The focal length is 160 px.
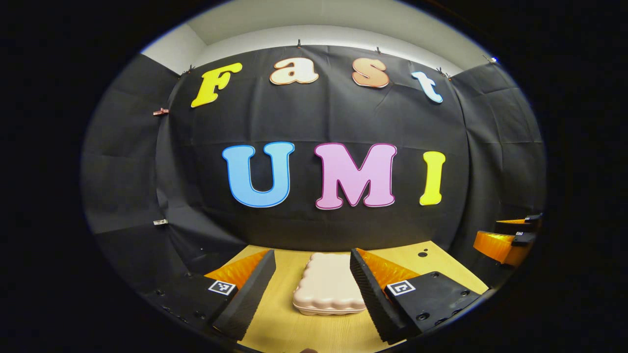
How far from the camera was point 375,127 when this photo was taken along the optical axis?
0.628 meters

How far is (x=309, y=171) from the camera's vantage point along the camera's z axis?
64.8cm

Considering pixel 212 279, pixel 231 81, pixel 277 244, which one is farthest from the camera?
pixel 277 244

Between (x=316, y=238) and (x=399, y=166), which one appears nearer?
(x=399, y=166)

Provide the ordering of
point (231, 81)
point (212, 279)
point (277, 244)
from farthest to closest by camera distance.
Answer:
point (277, 244), point (231, 81), point (212, 279)

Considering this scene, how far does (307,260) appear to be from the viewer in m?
0.710

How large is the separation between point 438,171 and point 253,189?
2.977 ft

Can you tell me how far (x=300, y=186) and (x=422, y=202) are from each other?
60.4cm

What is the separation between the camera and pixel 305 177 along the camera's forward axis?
2.137 ft

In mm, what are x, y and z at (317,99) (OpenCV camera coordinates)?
(-1, -397, 605)

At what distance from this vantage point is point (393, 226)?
0.706 m

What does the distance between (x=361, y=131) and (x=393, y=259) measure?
2.398 feet

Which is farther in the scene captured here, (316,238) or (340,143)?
(316,238)

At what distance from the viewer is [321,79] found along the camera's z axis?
58.9 centimetres

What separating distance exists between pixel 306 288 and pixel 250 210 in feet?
1.564

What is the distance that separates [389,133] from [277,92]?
540 millimetres

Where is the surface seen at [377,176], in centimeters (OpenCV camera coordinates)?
(25.5, -1.9, 64.2)

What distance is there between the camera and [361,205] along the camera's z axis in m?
0.672

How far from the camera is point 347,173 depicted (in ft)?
2.100

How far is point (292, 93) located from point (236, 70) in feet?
1.251

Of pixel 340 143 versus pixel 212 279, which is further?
pixel 340 143

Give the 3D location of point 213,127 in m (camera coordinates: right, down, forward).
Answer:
(-0.489, -0.283, 0.592)

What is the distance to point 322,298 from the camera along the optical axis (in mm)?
289
